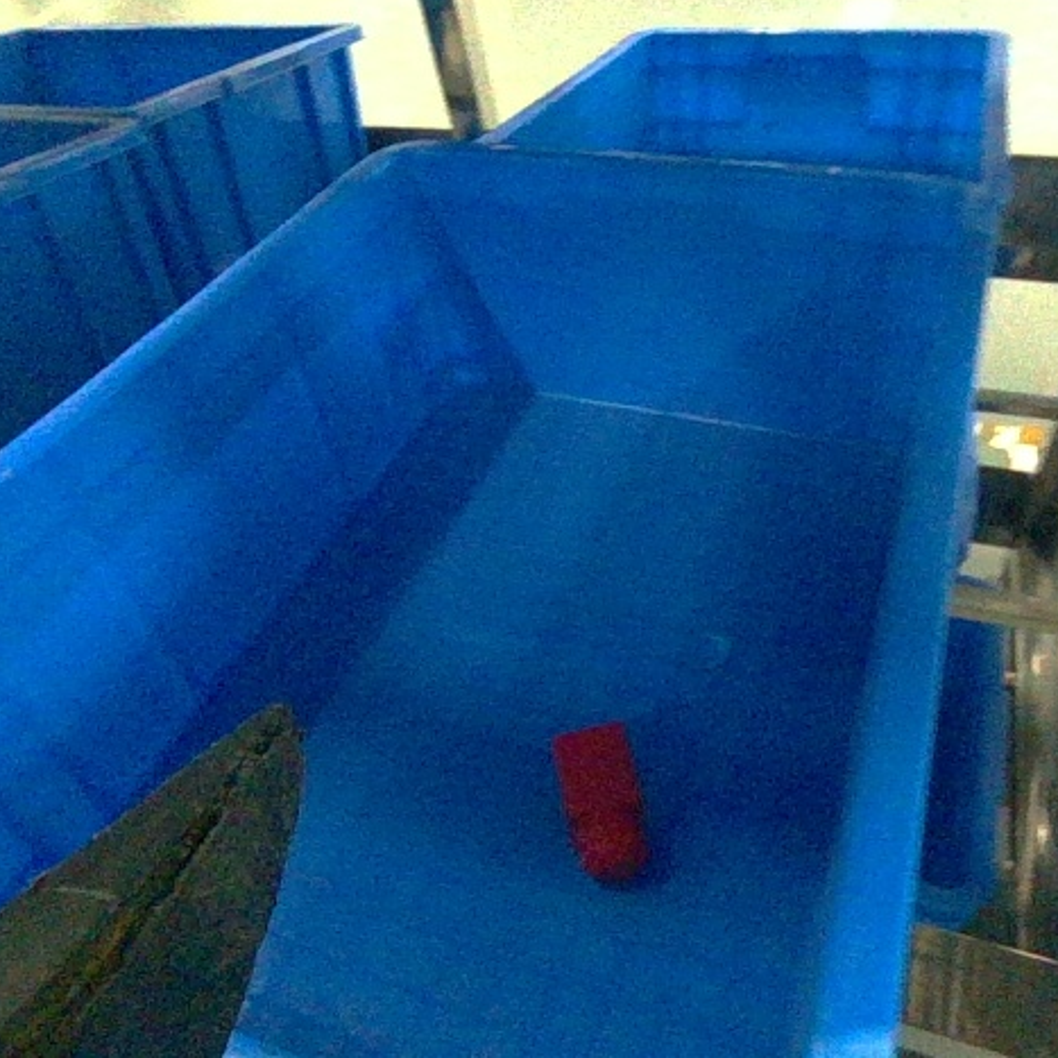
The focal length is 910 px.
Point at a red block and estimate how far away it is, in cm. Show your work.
Position in the image: (601, 798)
Endpoints: (587, 727), (618, 883)
Span in the image = √((618 - 587)² + (883 - 727)²) = 159 px
True span ≈ 6.2 cm
Depth = focal length × true span / span in the image = 910 × 6.2 / 159 = 35.5 cm
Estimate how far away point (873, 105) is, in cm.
81.6
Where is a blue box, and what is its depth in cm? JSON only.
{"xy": [148, 535], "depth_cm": 38.5}
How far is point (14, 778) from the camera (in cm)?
34.0
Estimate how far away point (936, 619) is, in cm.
24.7
